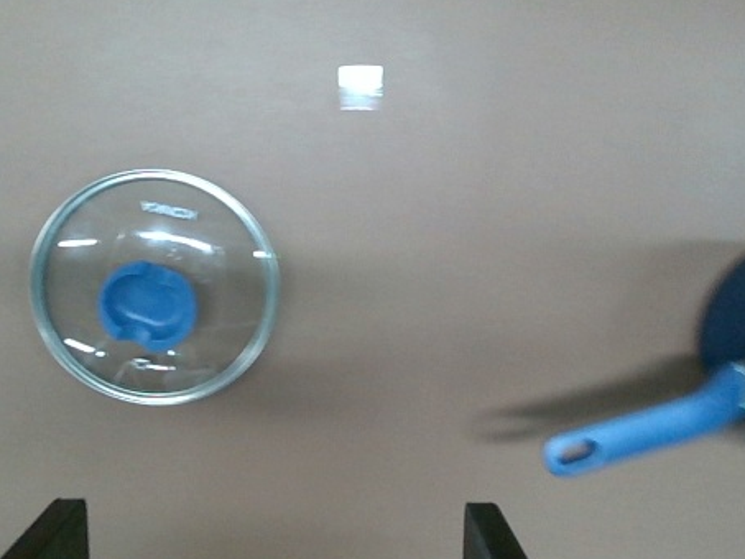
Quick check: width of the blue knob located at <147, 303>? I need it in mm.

61 mm

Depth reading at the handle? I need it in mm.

434 mm

